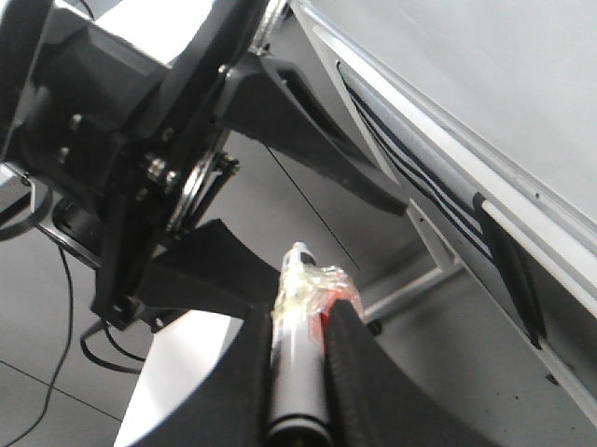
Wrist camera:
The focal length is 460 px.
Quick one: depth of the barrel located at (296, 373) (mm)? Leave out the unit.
85
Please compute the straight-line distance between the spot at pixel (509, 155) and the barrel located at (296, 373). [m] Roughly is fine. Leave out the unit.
0.23
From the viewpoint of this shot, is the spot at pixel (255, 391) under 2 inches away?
No
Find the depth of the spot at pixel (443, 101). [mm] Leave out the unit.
322
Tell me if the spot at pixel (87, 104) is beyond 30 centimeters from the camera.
No
